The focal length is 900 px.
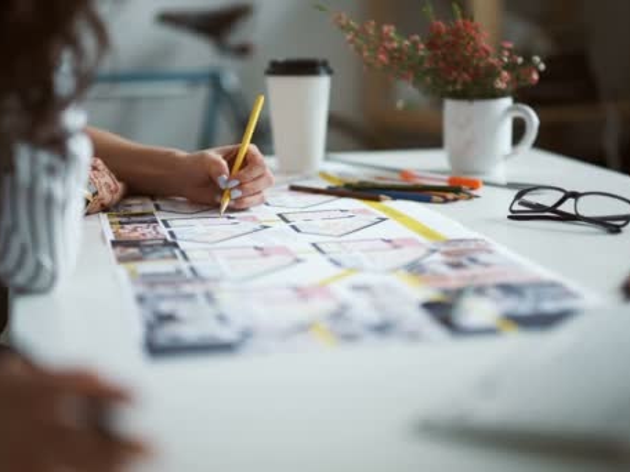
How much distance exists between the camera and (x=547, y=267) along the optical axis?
0.83 m

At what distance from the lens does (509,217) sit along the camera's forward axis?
3.43ft

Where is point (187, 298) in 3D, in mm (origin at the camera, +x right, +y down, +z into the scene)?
(-103, 51, 727)

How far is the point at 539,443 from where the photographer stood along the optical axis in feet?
1.60

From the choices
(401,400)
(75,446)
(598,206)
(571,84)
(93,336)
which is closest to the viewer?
(75,446)

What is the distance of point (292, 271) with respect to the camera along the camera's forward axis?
816mm

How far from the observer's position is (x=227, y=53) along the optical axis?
341 centimetres

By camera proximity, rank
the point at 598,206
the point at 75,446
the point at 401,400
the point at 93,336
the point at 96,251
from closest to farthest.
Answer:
1. the point at 75,446
2. the point at 401,400
3. the point at 93,336
4. the point at 96,251
5. the point at 598,206

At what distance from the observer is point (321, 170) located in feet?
4.60

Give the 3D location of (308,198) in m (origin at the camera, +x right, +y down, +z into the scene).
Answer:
(-0.01, -0.05, 1.17)

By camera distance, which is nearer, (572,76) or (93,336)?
(93,336)

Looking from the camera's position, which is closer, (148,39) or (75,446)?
(75,446)

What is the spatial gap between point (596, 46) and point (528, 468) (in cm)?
340

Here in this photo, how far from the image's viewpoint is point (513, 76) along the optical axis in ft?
4.23

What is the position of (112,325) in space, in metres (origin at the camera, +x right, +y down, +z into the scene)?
(-0.15, 0.07, 0.67)

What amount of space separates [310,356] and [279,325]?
6 centimetres

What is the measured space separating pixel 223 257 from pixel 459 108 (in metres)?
0.58

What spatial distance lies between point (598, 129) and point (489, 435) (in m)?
3.37

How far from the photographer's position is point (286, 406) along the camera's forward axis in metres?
0.55

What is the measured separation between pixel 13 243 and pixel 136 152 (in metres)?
0.46

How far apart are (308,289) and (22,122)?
10.4 inches

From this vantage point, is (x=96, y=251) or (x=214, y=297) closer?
(x=214, y=297)

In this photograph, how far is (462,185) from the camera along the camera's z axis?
1.24m
